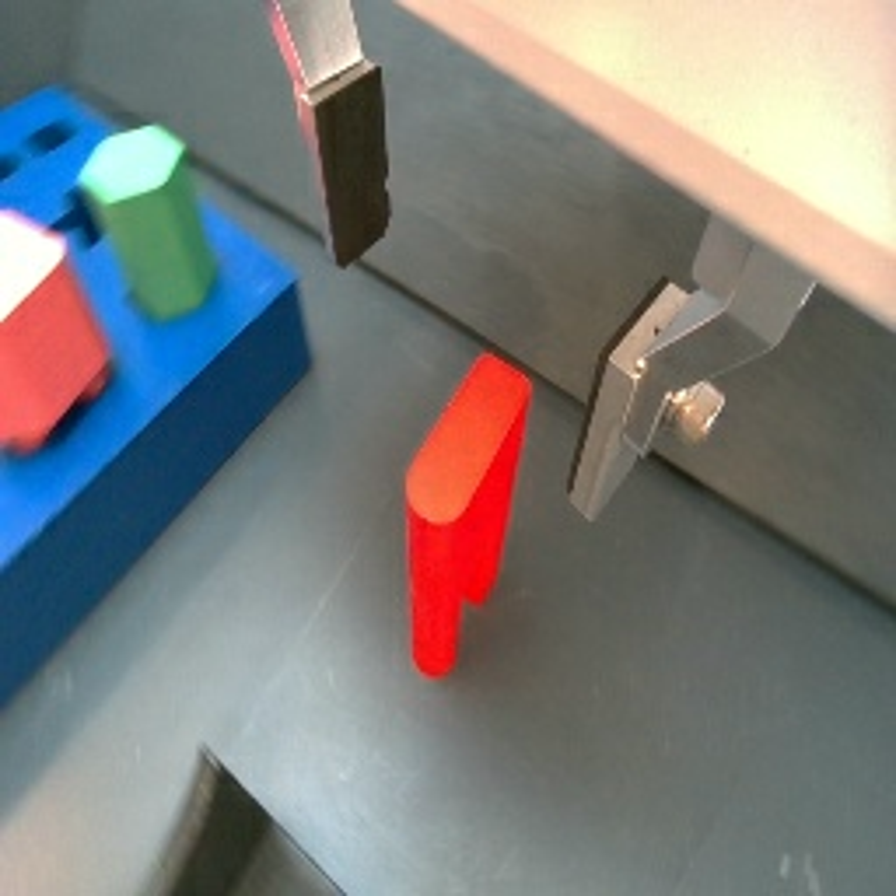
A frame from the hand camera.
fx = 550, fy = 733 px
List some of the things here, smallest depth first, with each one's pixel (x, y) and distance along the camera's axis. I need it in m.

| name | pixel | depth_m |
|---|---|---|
| red plastic block | [460, 488] | 0.160 |
| red plastic block | [54, 355] | 0.210 |
| blue plastic box | [78, 512] | 0.220 |
| green hexagonal peg | [138, 187] | 0.222 |

